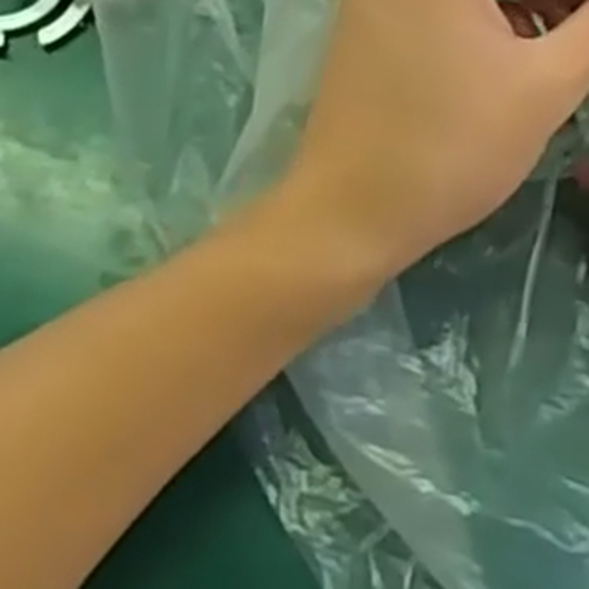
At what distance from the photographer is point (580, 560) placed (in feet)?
1.050

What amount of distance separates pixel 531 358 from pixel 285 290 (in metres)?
0.089

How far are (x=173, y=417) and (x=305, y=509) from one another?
5.6 centimetres

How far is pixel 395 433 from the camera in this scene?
354 millimetres

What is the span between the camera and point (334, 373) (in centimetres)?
36.5

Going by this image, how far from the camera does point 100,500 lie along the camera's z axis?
1.088ft

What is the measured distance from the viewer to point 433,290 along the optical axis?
0.373 metres

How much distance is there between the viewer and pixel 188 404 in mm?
326

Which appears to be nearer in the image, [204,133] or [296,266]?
[296,266]

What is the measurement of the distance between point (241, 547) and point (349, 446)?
4.6 cm

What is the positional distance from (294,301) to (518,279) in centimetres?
8.1

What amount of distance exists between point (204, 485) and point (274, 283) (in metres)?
0.079

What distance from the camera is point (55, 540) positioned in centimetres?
33.1

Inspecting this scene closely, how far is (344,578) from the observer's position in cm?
34.9

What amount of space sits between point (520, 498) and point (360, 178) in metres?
0.102

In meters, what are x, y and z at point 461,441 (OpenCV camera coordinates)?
(0.049, 0.043, 0.349)

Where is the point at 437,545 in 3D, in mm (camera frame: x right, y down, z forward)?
(40, 69, 334)

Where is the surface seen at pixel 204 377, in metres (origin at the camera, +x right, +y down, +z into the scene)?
(-0.023, 0.022, 0.323)

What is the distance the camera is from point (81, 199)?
392 millimetres
